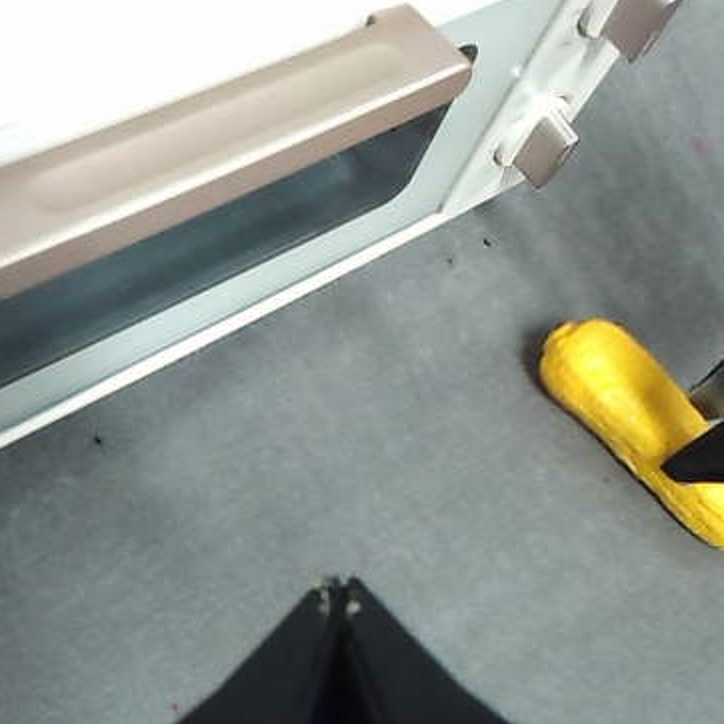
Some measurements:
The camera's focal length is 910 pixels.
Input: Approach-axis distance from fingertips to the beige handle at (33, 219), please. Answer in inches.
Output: About 3.4in along the axis.
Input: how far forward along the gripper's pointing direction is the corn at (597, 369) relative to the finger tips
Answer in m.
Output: Looks like 0.285m.
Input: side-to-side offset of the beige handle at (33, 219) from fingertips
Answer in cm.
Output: I'd say 6.4cm to the left.
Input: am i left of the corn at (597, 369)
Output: yep
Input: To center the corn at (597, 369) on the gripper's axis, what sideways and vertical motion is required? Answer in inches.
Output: Move the gripper 4.5in to the right and 1.9in down.
